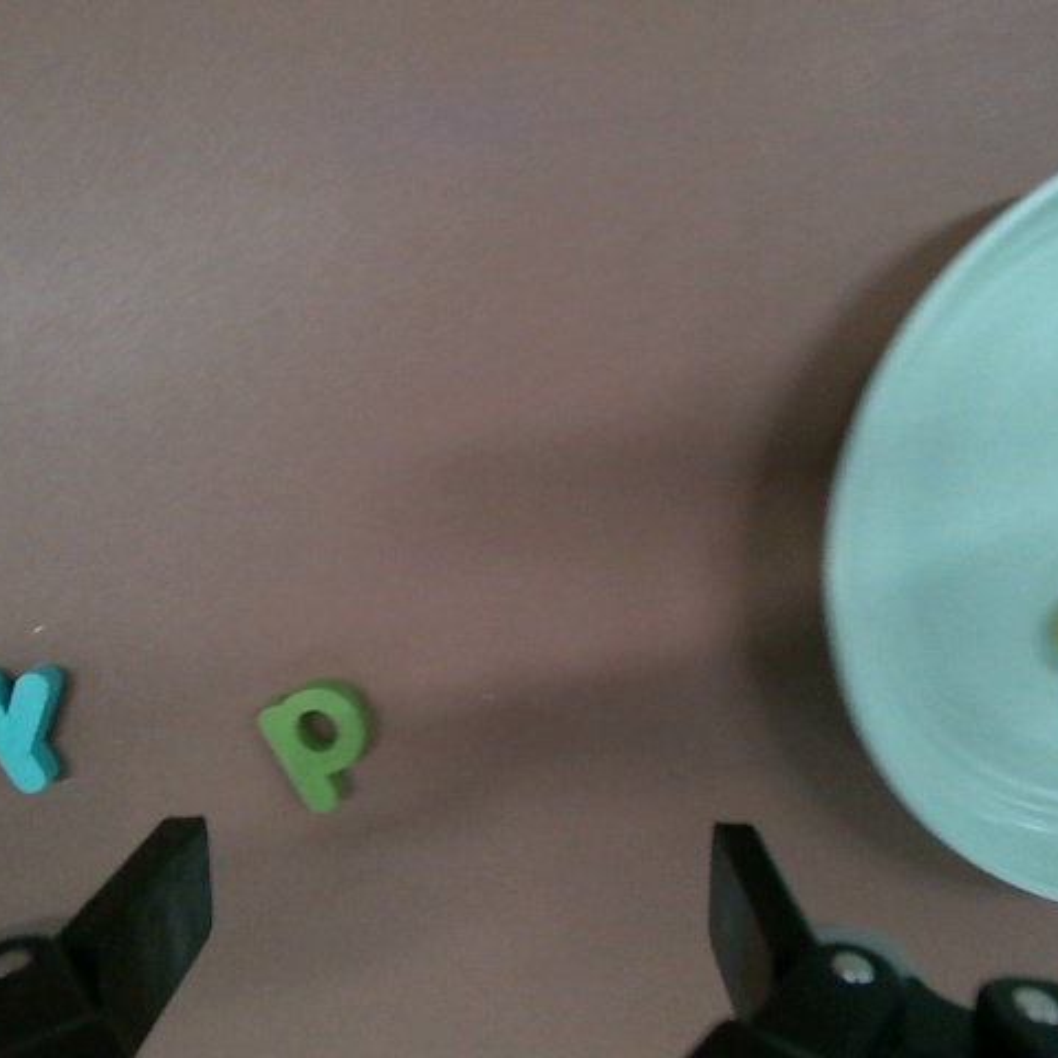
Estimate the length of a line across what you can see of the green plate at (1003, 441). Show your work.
Actual size ≈ 17.2 cm
Edge pixels: (1022, 201), (1022, 887)
Size in the image = 887 - 201 = 686 px
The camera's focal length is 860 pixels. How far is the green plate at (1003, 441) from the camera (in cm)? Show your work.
Depth = focal length * actual size / size in the image = 860 * 17.2 / 686 = 21.6 cm
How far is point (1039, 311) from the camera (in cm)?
21.0
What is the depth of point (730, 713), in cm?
23.3
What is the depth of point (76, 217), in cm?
20.2
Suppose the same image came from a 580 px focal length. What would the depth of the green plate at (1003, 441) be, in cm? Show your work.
Depth = focal length * actual size / size in the image = 580 * 17.2 / 686 = 14.5 cm
